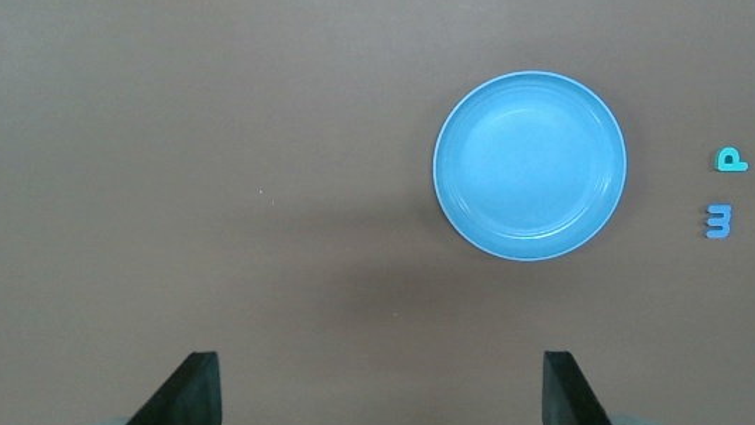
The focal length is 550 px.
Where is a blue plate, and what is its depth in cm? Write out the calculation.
Location: (531, 151)
Edge pixels: (433, 166), (625, 166)
Apparent size = 625 − 433 = 192 px
True size ≈ 19.6 cm
Depth = focal length × true size ÷ apparent size = 550 × 19.6 ÷ 192 = 56.1 cm
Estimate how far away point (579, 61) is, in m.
0.567
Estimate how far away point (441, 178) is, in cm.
56.5
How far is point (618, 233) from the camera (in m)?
0.590
